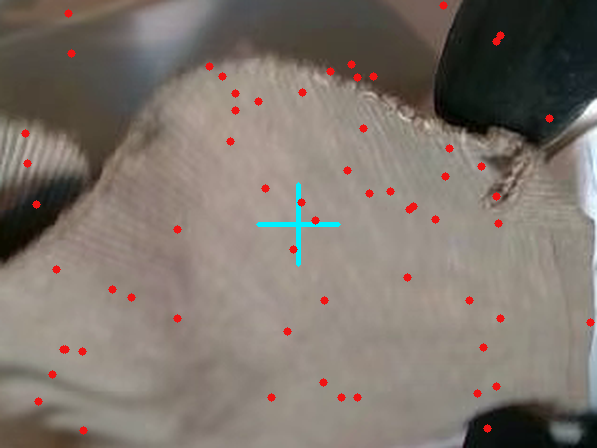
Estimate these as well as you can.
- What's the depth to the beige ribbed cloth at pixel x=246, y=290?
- 17.2 cm.
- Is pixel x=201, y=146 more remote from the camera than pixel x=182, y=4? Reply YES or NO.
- NO.
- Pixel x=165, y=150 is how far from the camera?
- 11.3 cm.
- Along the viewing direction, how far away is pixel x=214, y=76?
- 10.2 cm.
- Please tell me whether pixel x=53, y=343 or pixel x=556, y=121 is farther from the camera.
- Pixel x=53, y=343.
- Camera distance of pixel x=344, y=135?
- 11.1 cm.
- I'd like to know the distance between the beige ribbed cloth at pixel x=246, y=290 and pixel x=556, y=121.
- 9.9 cm.
